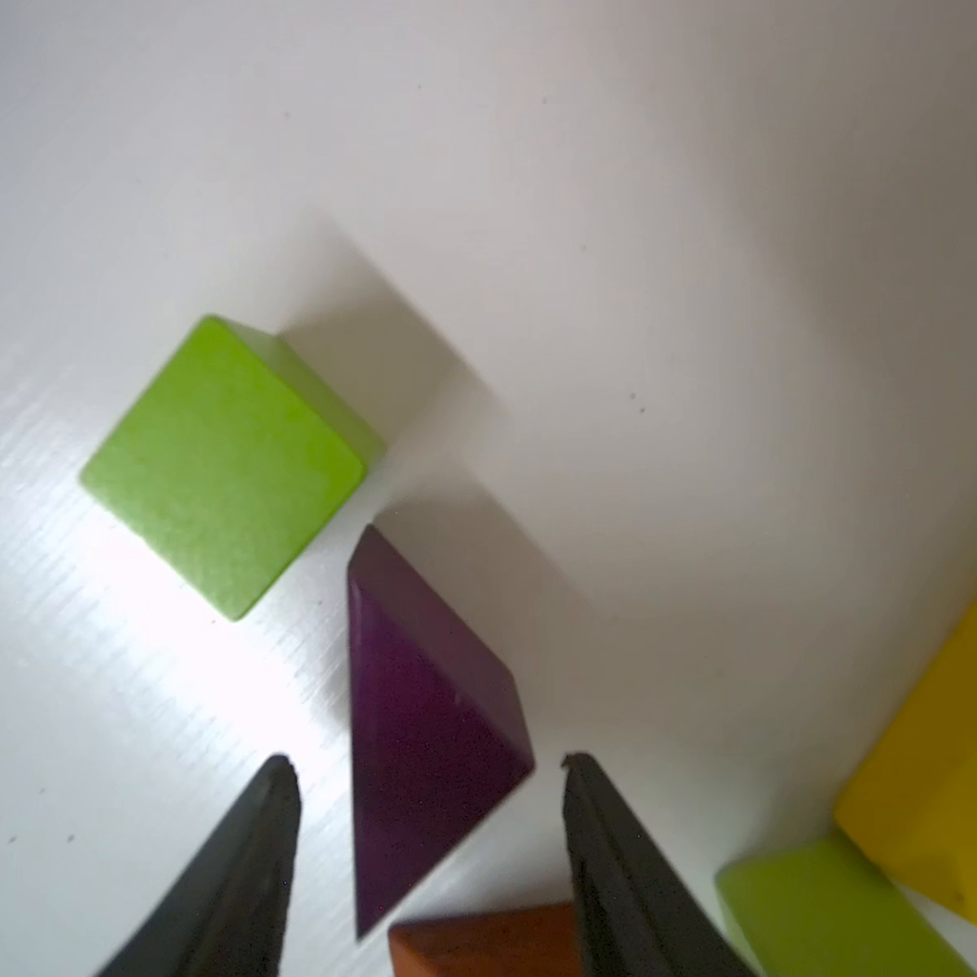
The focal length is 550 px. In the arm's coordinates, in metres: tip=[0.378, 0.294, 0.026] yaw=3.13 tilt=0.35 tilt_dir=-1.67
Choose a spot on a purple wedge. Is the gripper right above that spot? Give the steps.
Purple wedge: at (425, 726)
Going straight down, the gripper lands at: (426, 790)
Offset right in the image ≈ 0.000 m
Offset up in the image ≈ 0.017 m
Image right, in the arm's axes = (cos(yaw), sin(yaw)) = (cos(3.13), sin(3.13)) = (-1.000, 0.012)
Image up, in the arm's axes = (-sin(yaw), cos(yaw)) = (-0.012, -1.000)
Move = offset right · image right + offset up · image up = 0.000 · (-1.000, 0.012) + 0.017 · (-0.012, -1.000) = (0.000, -0.017) m
Target = tip + move = (0.378, 0.294) + (0.000, -0.017) = (0.378, 0.277) m
Distance to move = √(0.000² + (-0.017)²) = 0.017 m
Lined up (within 0.02 m)? 0.017 < 0.02, so yes
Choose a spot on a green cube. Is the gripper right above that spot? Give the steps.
Green cube: at (221, 466)
Going straight down, the gripper lands at: (426, 790)
Offset right in the image ≈ -0.030 m
Offset up in the image ≈ 0.055 m
Image right, in the arm's axes = (cos(yaw), sin(yaw)) = (cos(3.13), sin(3.13)) = (-1.000, 0.012)
Image up, in the arm's axes = (-sin(yaw), cos(yaw)) = (-0.012, -1.000)
Move = offset right · image right + offset up · image up = -0.030 · (-1.000, 0.012) + 0.055 · (-0.012, -1.000) = (0.029, -0.055) m
Target = tip + move = (0.378, 0.294) + (0.029, -0.055) = (0.407, 0.239) m
Distance to move = √(0.029² + (-0.055)²) = 0.062 m
Lined up (within 0.02 m)? 0.062 ≥ 0.02, so no
